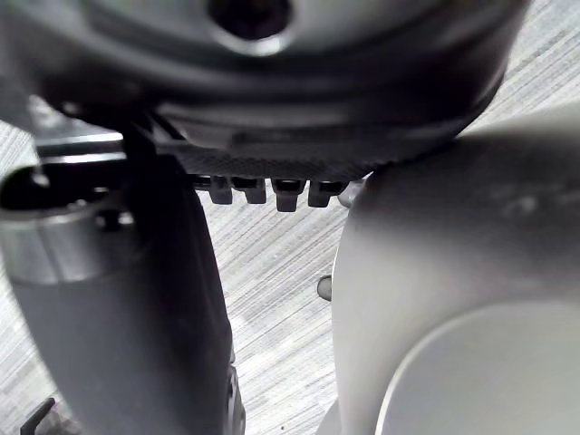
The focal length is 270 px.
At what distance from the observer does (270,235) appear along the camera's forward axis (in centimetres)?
65.9

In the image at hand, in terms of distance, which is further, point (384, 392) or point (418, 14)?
point (384, 392)

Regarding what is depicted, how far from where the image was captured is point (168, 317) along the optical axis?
0.197ft

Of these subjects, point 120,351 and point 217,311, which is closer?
point 120,351

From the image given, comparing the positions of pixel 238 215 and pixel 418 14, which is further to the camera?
pixel 238 215

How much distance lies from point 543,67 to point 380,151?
64.3cm

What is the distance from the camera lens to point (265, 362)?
74.4 cm

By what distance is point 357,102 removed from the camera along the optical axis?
0.170 feet

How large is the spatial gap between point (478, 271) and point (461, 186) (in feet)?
0.064

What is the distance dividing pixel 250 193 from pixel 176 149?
6.1cm

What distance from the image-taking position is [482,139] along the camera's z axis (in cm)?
6.6

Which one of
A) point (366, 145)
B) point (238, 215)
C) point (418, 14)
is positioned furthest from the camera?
point (238, 215)

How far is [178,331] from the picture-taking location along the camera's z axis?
0.063m

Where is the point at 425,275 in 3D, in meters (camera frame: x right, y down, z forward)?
(0.030, 0.013, 0.063)

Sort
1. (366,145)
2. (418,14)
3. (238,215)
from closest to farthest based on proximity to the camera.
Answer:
1. (418,14)
2. (366,145)
3. (238,215)

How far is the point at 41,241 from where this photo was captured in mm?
47

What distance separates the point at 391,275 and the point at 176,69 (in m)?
0.063

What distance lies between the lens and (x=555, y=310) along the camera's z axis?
0.051 metres

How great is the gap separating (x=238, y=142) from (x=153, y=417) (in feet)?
0.226

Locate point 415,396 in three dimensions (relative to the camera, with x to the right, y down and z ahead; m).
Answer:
(0.028, 0.041, 0.064)

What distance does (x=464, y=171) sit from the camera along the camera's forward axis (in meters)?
0.064

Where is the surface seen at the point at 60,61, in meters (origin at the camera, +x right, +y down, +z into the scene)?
(-0.039, -0.026, 0.044)

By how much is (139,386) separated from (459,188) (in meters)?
0.086
